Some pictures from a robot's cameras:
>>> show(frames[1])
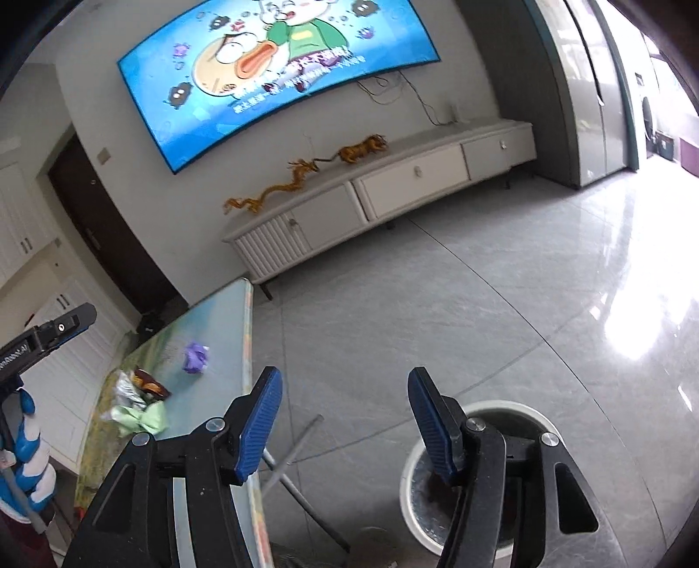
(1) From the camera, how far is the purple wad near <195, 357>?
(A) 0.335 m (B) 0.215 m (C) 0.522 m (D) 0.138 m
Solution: A
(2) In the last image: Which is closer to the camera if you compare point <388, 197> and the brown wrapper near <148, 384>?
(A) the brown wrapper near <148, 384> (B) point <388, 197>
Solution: A
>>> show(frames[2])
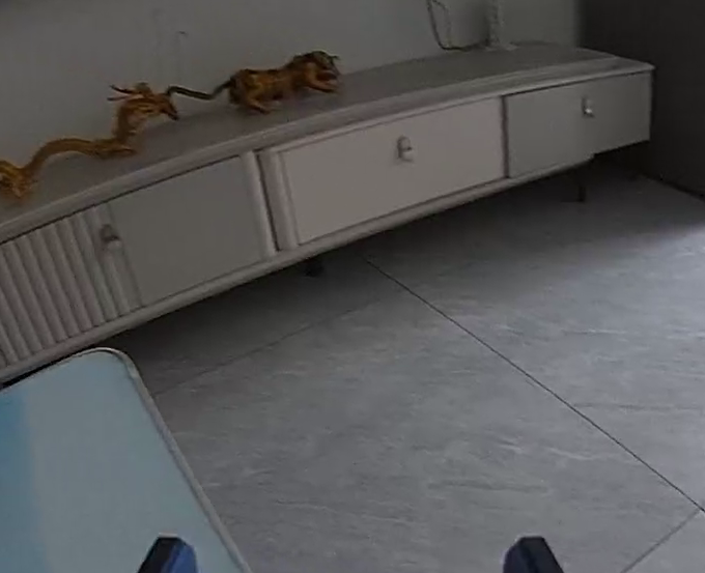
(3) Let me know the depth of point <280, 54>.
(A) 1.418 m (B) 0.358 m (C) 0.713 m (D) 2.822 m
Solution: A
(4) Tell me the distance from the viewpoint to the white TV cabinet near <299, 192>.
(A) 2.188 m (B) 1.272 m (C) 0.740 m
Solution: B
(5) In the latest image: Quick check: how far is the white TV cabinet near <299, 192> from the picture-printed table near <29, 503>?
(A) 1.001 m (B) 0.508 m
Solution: A
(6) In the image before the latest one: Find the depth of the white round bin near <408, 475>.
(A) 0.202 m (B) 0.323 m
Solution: B
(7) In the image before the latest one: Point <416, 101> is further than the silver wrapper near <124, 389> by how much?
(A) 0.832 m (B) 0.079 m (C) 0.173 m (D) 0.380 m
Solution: A
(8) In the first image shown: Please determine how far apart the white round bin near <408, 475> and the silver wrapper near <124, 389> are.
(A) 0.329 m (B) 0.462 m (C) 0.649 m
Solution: B
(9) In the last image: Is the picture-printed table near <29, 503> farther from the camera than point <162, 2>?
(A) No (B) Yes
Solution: A
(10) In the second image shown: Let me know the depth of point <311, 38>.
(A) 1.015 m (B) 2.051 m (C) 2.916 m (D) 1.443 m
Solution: D
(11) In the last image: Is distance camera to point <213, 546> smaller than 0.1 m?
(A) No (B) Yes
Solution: A
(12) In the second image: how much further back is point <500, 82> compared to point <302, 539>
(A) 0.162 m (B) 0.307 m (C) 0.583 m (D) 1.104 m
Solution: C
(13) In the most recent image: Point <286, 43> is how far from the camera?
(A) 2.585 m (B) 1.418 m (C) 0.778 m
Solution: B
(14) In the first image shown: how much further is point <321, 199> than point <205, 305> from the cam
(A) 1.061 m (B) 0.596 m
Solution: B
